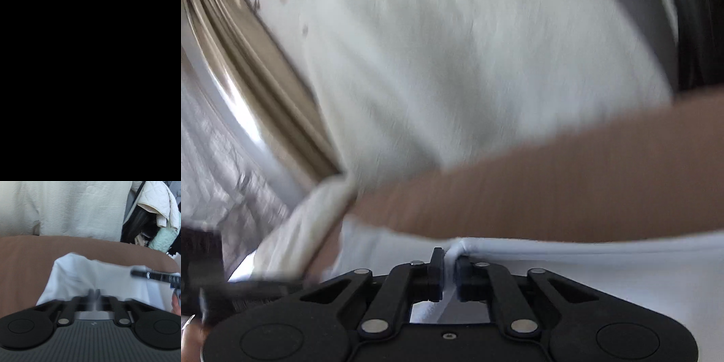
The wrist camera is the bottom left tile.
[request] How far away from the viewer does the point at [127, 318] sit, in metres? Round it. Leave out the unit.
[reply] 0.06
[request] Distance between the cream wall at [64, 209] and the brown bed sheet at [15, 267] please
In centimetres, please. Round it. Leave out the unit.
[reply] 29
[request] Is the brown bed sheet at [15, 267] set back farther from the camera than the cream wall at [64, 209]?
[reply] No
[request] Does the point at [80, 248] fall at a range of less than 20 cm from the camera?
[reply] No
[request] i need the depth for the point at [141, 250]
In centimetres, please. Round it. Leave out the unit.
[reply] 44
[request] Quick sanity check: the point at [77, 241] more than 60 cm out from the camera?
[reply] No
